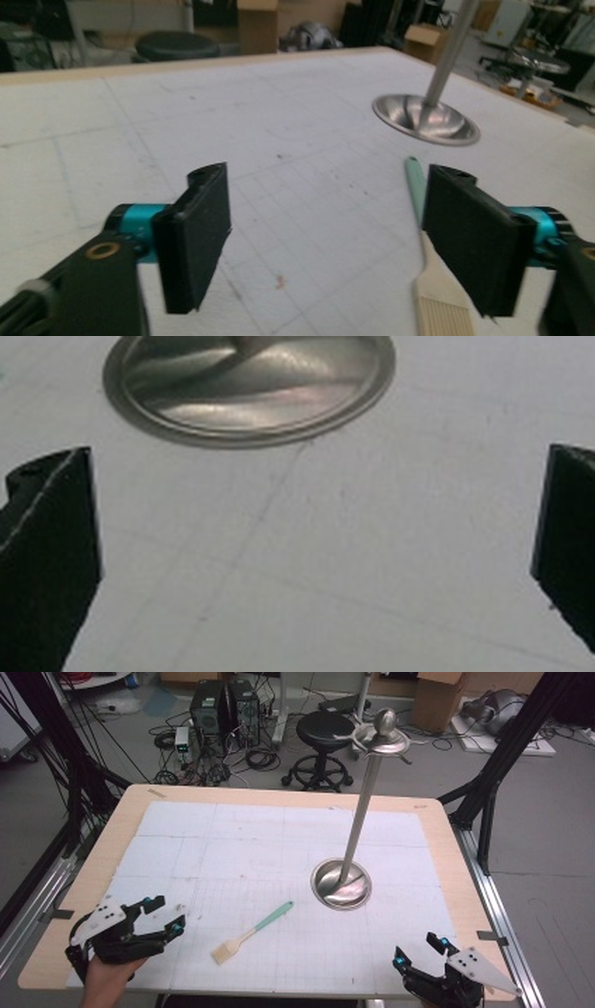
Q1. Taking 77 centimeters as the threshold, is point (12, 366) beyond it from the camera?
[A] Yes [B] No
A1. [B]

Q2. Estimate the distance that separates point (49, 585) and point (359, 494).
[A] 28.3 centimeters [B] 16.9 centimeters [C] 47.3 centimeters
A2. [B]

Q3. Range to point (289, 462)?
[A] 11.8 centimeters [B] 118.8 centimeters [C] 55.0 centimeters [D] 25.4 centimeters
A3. [D]

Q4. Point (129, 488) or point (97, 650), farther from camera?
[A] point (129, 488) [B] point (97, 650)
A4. [A]

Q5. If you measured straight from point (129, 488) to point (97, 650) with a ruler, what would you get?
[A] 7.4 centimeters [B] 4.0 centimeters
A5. [A]

